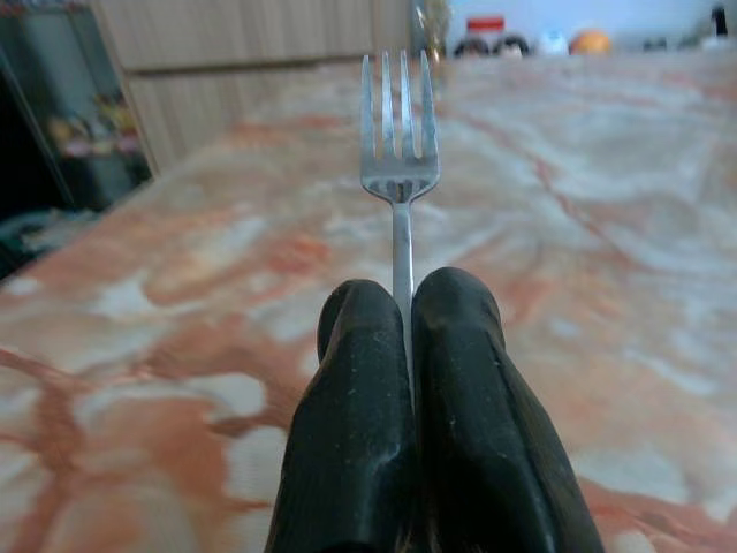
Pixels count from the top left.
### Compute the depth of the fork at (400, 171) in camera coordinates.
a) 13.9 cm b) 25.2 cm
a) 13.9 cm

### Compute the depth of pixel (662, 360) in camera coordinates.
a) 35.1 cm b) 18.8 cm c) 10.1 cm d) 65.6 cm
b) 18.8 cm

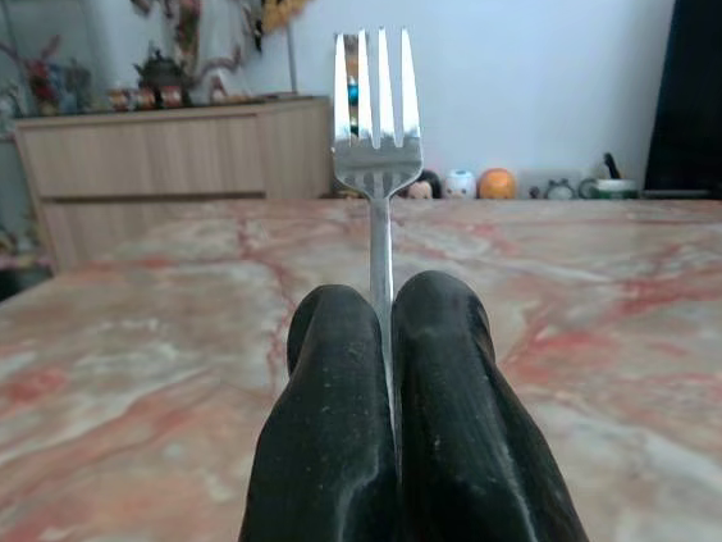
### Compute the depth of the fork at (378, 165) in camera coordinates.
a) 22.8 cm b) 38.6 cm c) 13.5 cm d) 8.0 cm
c) 13.5 cm

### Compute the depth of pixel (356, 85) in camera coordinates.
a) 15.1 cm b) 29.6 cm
a) 15.1 cm

